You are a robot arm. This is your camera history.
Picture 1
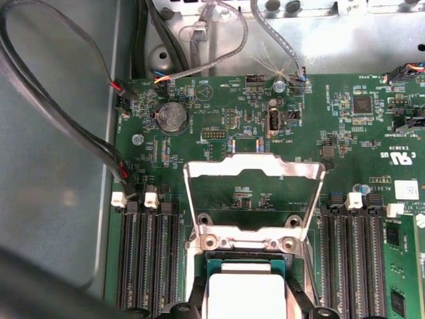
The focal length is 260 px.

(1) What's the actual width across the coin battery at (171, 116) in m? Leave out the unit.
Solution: 0.021
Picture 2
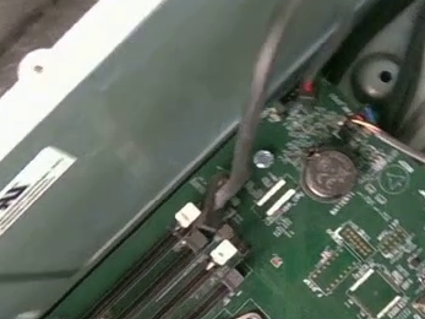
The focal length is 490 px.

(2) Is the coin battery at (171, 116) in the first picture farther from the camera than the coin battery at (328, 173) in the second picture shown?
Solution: No
